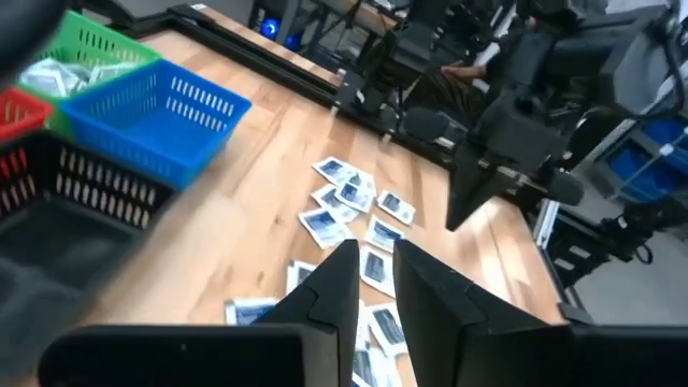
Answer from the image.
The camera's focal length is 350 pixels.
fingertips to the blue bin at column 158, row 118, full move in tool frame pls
left: 22 centimetres, up: 0 centimetres and forward: 30 centimetres

